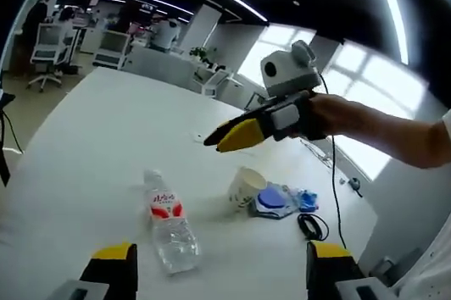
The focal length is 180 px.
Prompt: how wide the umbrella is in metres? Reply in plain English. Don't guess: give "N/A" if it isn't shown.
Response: N/A

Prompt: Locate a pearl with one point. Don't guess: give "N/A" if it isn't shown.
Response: N/A

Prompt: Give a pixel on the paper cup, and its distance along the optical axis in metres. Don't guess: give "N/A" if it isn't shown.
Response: x=246, y=188, 0.349 meters

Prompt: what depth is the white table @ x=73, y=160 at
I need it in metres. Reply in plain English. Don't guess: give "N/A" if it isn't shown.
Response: In this image, the depth of the white table @ x=73, y=160 is roughly 0.254 meters.

